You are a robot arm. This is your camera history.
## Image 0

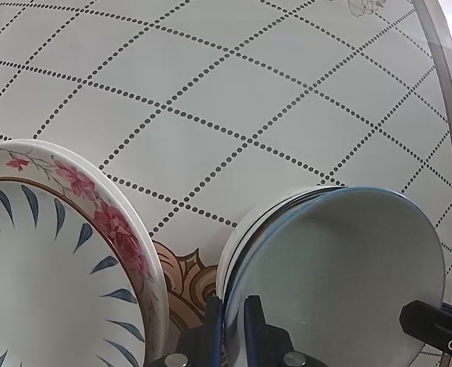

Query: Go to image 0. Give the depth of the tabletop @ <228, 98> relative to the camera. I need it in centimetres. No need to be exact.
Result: 19 centimeters
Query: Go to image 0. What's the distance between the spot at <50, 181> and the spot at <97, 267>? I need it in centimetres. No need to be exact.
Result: 6 centimeters
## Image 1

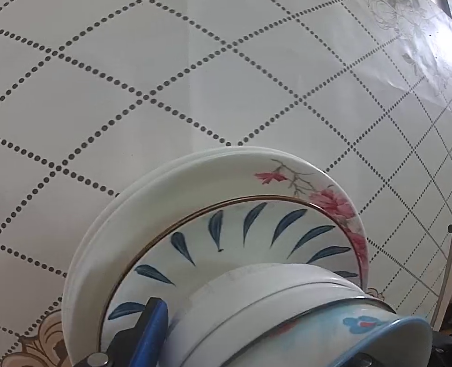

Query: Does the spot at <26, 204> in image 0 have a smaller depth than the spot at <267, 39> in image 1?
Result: Yes
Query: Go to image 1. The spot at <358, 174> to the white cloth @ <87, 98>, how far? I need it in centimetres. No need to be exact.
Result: 20 centimeters
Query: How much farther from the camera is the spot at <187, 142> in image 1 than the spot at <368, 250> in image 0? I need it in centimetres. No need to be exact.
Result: 3 centimeters
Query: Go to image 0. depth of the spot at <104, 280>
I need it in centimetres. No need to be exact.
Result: 15 centimeters
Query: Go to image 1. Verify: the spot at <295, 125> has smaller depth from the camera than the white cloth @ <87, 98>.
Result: No
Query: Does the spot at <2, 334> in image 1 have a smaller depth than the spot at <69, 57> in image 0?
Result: Yes
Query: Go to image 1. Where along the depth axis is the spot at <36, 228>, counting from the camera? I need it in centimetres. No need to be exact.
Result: 13 centimeters
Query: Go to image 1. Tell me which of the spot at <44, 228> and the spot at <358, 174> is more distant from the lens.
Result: The spot at <358, 174>
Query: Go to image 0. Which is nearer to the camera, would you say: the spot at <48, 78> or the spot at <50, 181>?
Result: The spot at <50, 181>
